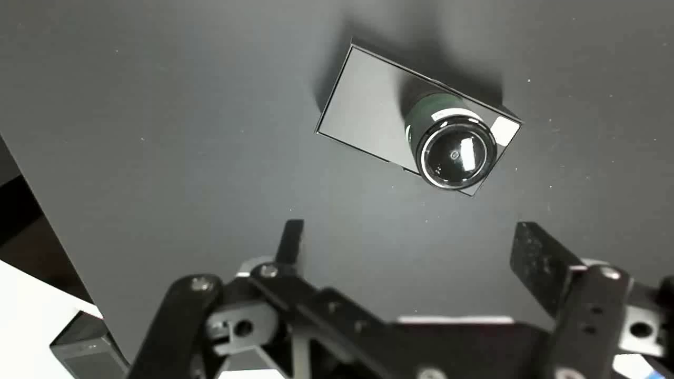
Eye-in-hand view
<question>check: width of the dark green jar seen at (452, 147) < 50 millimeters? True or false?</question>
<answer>false</answer>
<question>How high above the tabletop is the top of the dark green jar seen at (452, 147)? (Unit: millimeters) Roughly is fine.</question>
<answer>Its top is 191 millimeters up.</answer>
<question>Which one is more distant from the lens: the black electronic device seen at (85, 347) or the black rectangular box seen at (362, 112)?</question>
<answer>My answer is the black electronic device.</answer>
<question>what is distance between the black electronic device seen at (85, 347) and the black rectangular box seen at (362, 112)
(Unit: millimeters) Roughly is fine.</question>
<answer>Straight line: 975 millimeters.</answer>
